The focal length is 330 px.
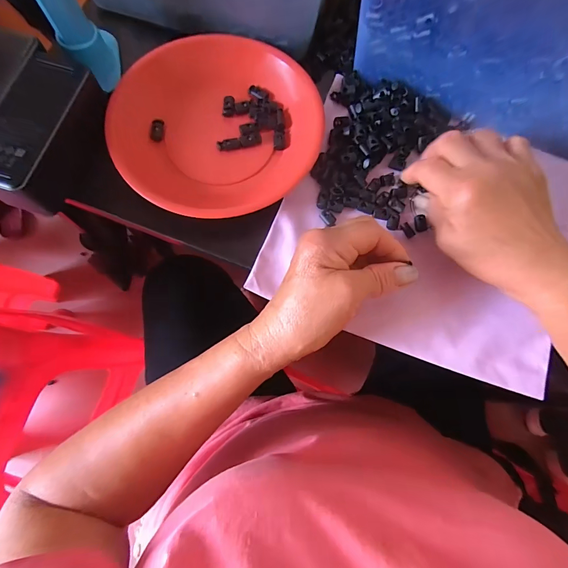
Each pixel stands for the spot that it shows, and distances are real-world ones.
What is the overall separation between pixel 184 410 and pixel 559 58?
15.05 inches

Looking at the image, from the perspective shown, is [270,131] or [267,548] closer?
[267,548]

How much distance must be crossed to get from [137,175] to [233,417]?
29.4 cm

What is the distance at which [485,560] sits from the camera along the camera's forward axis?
177mm

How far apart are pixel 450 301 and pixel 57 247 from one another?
1.270m

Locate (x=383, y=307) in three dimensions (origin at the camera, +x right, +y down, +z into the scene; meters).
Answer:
(0.086, 0.021, 0.288)

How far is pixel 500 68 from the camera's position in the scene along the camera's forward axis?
10.76 inches

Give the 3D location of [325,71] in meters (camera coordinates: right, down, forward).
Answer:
(0.044, -0.226, 0.352)

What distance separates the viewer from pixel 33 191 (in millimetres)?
270

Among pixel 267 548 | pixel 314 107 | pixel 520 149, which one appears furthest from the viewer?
pixel 314 107

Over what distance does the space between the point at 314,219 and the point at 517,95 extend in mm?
206

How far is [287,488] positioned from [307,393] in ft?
0.731

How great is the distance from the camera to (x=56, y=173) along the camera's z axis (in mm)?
288

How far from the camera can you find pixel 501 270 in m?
0.237

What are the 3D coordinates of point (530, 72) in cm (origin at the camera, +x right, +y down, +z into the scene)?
(19.9, -17.0, 26.7)

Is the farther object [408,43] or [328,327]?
[408,43]

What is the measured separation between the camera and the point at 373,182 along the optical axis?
1.030ft

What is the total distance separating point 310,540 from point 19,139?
1.154 feet

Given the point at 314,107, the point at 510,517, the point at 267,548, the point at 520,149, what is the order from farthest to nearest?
the point at 314,107
the point at 520,149
the point at 510,517
the point at 267,548

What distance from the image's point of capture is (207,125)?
1.083 feet

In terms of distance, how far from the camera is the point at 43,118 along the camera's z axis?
277 millimetres

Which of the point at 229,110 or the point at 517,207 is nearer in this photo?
the point at 517,207

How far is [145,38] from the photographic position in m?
0.408
